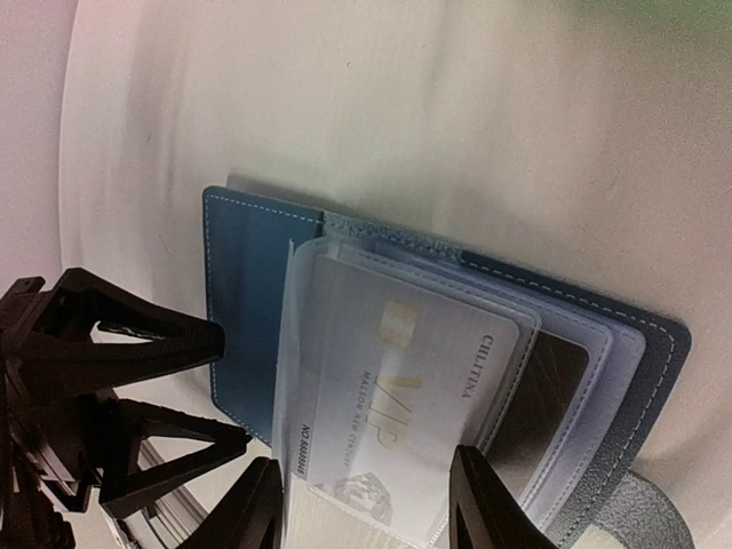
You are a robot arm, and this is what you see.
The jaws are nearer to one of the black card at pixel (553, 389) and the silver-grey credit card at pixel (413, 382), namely the silver-grey credit card.
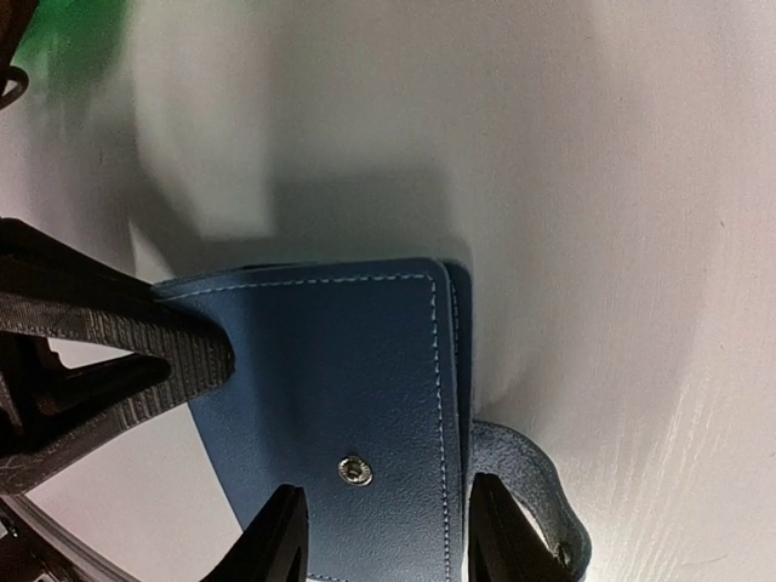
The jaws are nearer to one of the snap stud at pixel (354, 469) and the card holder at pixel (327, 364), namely the snap stud.
